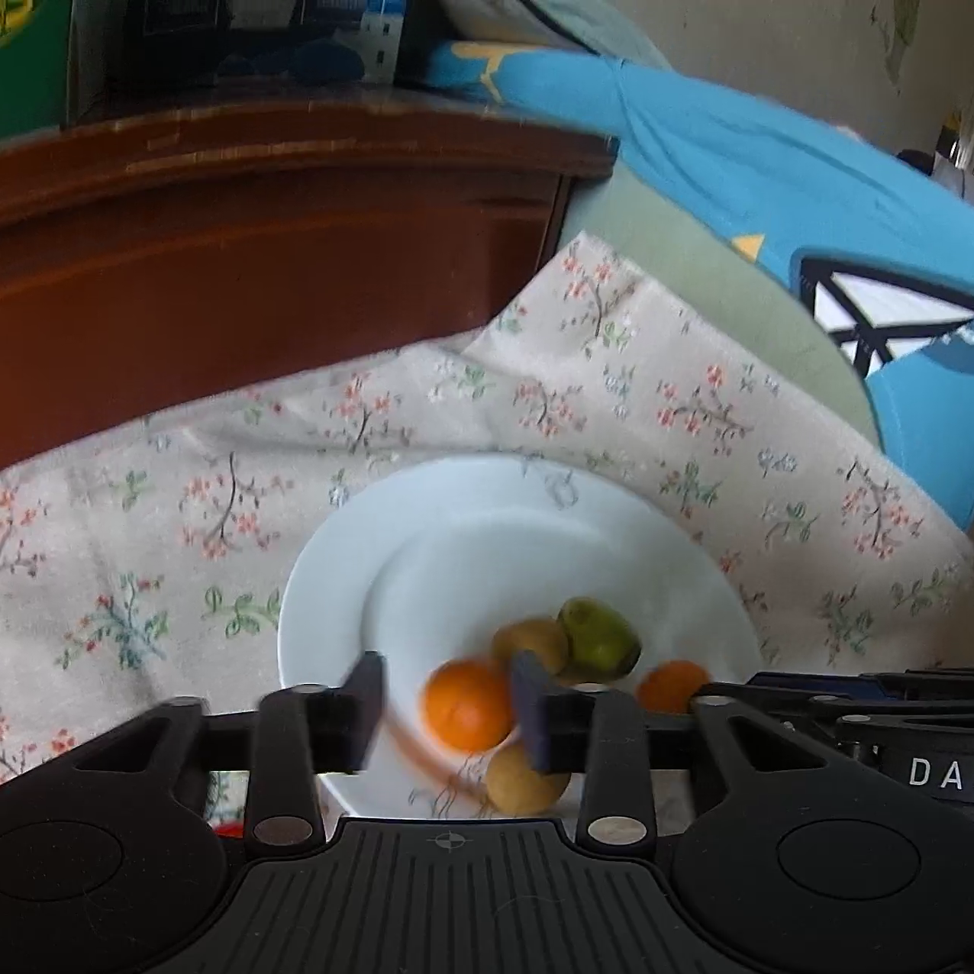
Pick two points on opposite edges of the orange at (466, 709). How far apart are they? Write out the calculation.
Physical size: about 3.2 cm
Opposite edges: (458, 660), (474, 751)
Apparent size = sqrt((474 - 458)^2 + (751 - 660)^2) = 92 px
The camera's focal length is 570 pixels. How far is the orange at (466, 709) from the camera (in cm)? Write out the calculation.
Distance = focal length * physical size / apparent size = 570 * 3.2 / 92 = 19.8 cm
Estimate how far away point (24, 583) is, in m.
0.20
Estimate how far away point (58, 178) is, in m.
0.14
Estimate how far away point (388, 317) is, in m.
0.32
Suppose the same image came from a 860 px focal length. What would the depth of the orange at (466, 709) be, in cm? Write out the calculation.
Distance = focal length * physical size / apparent size = 860 * 3.2 / 92 = 29.9 cm
